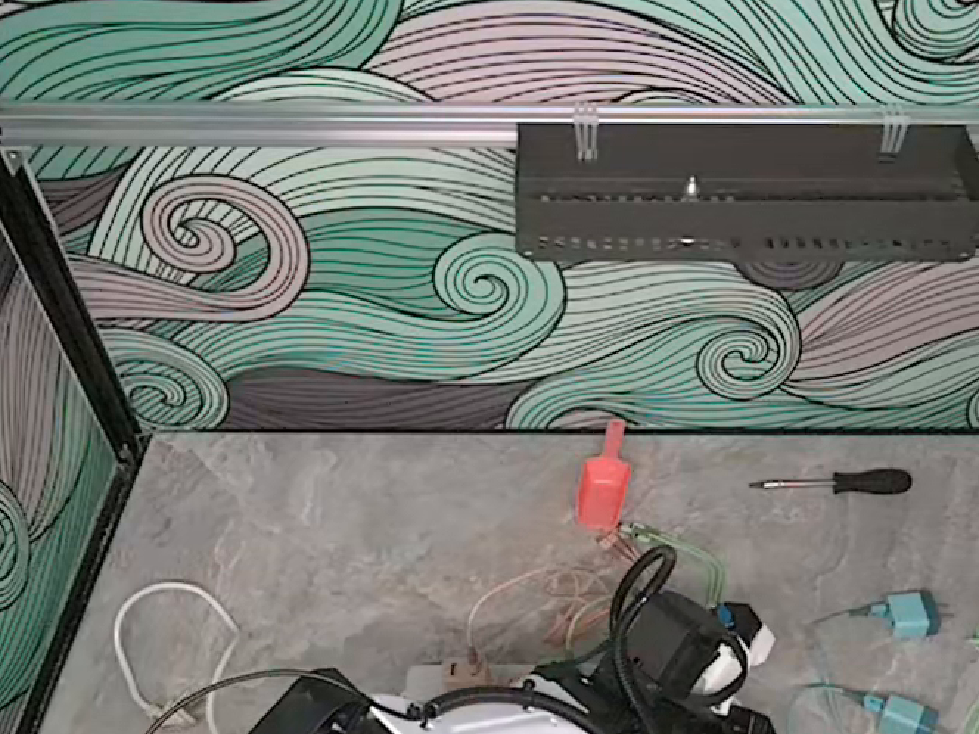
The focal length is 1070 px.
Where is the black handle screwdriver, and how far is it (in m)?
(845, 481), 1.182 m
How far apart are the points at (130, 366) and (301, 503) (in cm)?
25.2
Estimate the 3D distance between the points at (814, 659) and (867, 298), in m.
0.40
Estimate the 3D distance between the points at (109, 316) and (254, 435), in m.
0.20
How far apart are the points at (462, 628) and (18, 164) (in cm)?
60.1
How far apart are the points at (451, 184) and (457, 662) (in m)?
0.46
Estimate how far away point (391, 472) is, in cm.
120.4
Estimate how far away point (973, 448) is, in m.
1.23
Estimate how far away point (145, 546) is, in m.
1.13
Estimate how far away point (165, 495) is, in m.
1.18
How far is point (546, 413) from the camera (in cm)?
125.5
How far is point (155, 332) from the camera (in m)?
1.17
